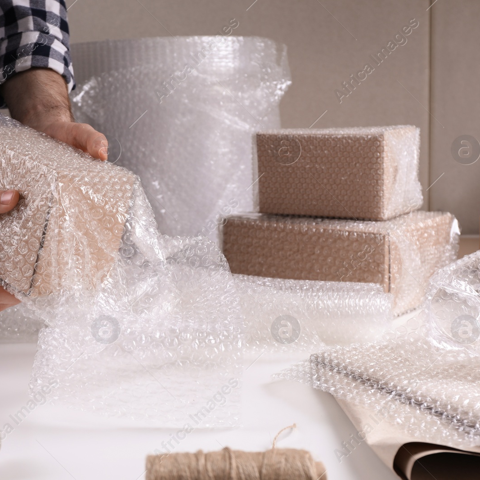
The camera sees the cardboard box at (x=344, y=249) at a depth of 1.106 m.
